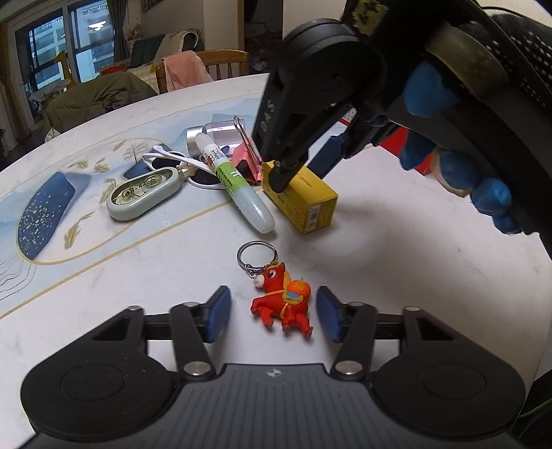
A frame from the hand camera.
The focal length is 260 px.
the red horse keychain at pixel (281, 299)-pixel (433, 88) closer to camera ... pixel (433, 88)
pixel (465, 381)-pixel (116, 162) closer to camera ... pixel (465, 381)
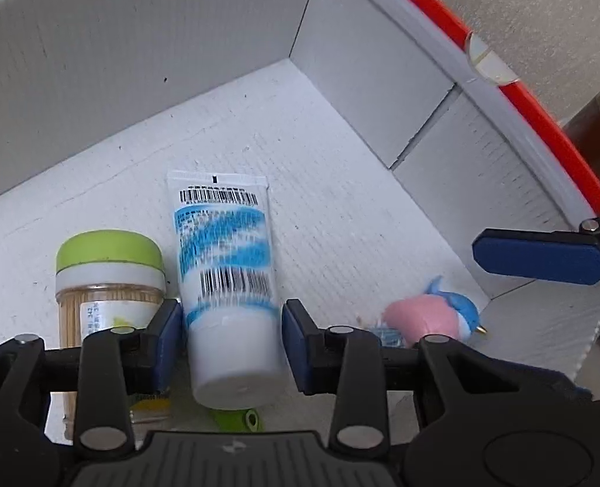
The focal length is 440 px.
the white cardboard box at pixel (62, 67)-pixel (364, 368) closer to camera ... pixel (364, 368)
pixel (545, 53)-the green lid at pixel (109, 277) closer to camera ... the green lid at pixel (109, 277)
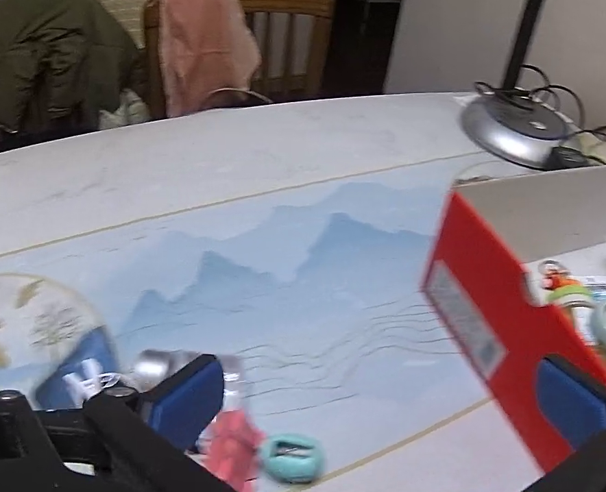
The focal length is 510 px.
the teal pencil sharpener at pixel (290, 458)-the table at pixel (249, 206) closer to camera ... the teal pencil sharpener
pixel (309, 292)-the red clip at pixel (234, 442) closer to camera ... the red clip at pixel (234, 442)
